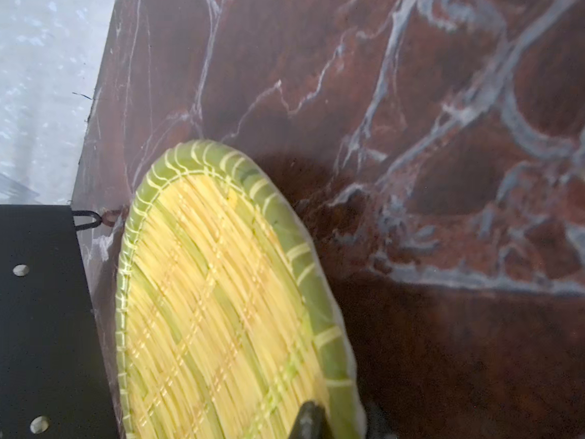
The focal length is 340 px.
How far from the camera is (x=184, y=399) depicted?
0.568 feet

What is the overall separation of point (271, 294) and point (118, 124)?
0.210 metres

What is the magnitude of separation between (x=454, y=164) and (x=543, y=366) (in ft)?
0.154

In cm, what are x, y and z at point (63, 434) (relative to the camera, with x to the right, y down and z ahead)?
(-12.4, 11.1, 20.8)

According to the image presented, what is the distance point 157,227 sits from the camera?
180mm

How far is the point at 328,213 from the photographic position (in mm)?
114

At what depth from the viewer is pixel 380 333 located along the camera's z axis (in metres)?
0.099

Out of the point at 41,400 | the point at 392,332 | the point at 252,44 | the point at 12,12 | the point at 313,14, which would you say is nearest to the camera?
the point at 392,332

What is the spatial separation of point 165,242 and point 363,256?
4.38 inches

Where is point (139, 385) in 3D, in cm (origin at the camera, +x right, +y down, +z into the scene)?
(-8.5, 8.9, 20.9)

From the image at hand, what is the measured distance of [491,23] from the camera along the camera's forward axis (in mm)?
74

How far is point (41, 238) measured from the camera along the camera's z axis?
27.2 centimetres

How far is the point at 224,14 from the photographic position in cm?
15.9

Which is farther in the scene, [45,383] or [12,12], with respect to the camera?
[12,12]

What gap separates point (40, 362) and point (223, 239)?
0.531 ft

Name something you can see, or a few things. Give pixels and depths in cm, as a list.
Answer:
- yellow striped plate (222, 338): 14.8 cm

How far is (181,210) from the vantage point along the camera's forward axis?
16.2 centimetres

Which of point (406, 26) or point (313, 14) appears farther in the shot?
point (313, 14)
